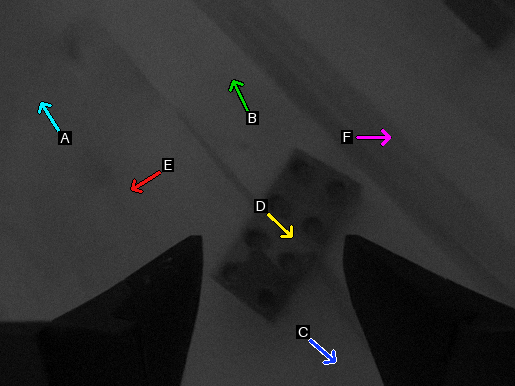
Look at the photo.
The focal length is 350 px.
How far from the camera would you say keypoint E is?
6.9 inches
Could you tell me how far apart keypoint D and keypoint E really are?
3.5 inches
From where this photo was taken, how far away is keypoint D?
5.2 inches
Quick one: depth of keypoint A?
7.9 inches
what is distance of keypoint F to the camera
6.0 inches
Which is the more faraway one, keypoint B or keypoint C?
Keypoint B
